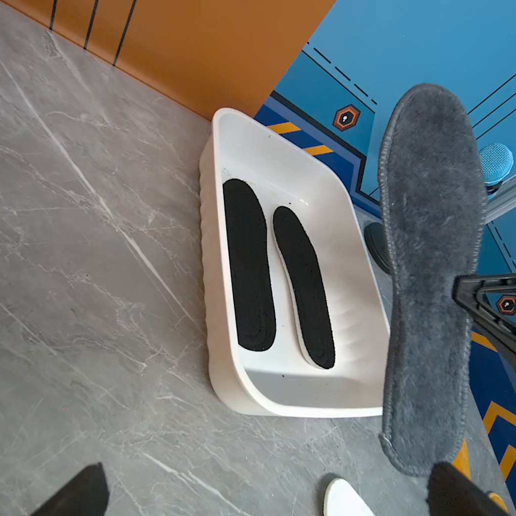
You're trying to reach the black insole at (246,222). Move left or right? left
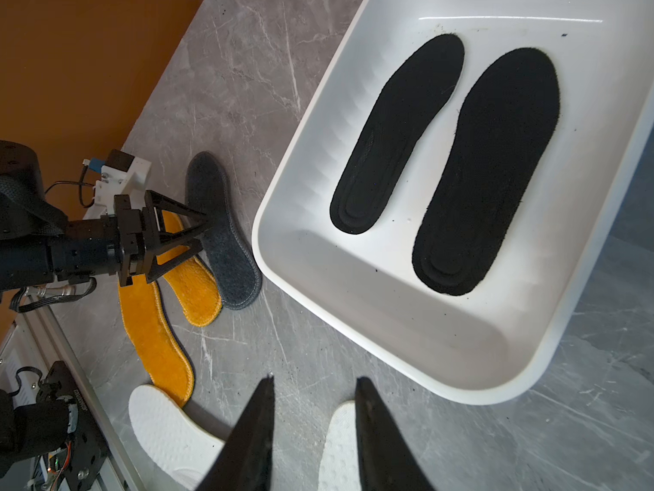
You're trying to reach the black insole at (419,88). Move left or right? right
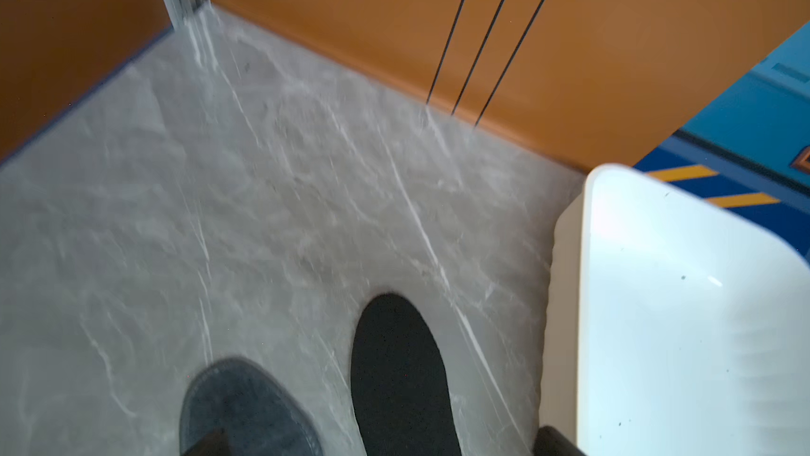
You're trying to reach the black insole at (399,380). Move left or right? right
